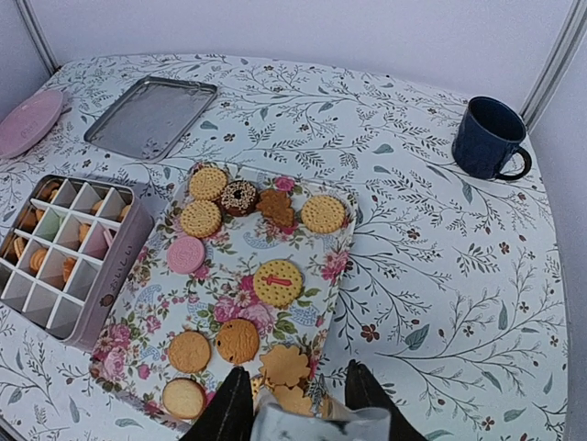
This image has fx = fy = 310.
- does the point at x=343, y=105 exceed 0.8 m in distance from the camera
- no
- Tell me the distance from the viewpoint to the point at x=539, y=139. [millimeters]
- Approximately 464 mm.
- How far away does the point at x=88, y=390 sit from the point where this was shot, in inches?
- Estimated at 9.6 in.
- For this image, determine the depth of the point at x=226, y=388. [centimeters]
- The camera is 7.7 cm from the point at x=226, y=388.
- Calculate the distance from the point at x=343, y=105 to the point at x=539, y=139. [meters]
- About 0.400 m apart.
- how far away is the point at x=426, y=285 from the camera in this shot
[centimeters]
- It's 30.8 cm away.
